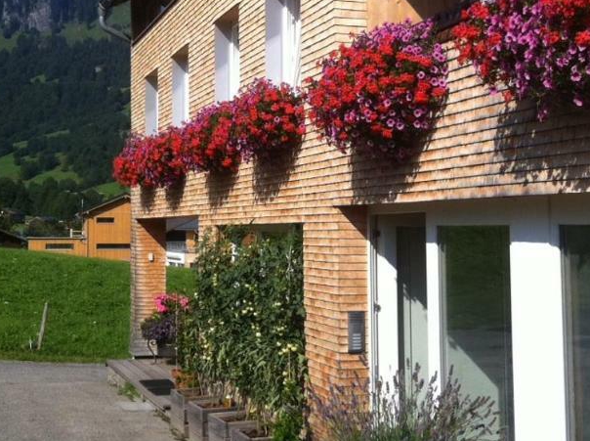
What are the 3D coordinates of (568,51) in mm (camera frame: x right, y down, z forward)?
(1233, -761, 4696)

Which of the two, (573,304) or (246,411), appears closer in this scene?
(573,304)

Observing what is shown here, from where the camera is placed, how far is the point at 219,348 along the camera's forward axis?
1127 centimetres

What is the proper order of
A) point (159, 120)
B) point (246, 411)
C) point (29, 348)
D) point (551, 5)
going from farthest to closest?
1. point (29, 348)
2. point (159, 120)
3. point (246, 411)
4. point (551, 5)

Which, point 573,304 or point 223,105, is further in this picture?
point 223,105

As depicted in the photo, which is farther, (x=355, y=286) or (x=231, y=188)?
(x=231, y=188)

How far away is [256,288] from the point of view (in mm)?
10471

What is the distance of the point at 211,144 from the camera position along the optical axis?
444 inches

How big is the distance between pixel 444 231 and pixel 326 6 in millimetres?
2342

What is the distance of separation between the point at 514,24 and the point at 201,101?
8.79m

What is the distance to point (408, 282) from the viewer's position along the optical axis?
8.55 m

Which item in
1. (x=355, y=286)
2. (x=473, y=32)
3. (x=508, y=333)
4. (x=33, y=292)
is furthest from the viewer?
(x=33, y=292)

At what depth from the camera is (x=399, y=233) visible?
341 inches

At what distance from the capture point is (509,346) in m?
6.87

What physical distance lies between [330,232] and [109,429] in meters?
5.66

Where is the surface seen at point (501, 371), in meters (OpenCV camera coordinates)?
(1.36, 0.99, 6.96)

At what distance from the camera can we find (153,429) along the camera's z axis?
1328cm

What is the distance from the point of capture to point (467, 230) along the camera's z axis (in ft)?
23.9

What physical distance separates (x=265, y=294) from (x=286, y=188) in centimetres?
110

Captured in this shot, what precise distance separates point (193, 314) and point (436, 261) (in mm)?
5681

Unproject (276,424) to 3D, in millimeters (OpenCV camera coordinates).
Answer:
(-163, 1837, 9530)

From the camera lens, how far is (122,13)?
20056mm

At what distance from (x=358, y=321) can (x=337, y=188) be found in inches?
44.4
